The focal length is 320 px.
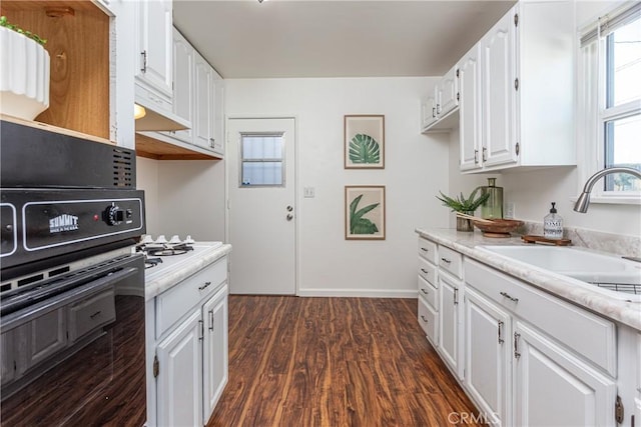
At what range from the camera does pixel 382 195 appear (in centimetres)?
365

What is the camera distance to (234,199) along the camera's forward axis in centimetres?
368

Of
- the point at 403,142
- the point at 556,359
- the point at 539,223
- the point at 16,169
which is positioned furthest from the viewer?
the point at 403,142

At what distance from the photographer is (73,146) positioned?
617mm

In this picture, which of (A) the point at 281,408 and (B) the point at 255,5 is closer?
(A) the point at 281,408

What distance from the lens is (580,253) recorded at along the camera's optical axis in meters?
1.52

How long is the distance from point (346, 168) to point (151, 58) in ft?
8.71

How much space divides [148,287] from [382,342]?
201 centimetres

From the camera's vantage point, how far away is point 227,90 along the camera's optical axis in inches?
143

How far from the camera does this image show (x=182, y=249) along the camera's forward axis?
60.5 inches

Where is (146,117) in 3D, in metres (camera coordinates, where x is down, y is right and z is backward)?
(-0.39, -0.71, -1.32)

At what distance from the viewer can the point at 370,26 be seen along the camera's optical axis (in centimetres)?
251

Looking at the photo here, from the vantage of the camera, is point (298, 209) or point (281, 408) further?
point (298, 209)

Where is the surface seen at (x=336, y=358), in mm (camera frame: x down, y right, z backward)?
(1007, 108, -2240)

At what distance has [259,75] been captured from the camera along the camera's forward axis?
3.54m

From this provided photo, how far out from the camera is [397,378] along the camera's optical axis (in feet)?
6.52

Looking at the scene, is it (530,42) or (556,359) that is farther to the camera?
(530,42)

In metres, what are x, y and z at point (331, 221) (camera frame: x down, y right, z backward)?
(0.09, 0.12, -3.67)

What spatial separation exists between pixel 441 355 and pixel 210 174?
2895 millimetres

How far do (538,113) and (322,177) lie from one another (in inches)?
89.2

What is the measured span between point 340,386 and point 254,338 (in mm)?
917

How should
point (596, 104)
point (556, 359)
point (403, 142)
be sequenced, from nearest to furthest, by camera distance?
point (556, 359)
point (596, 104)
point (403, 142)

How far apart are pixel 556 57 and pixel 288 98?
8.39 feet
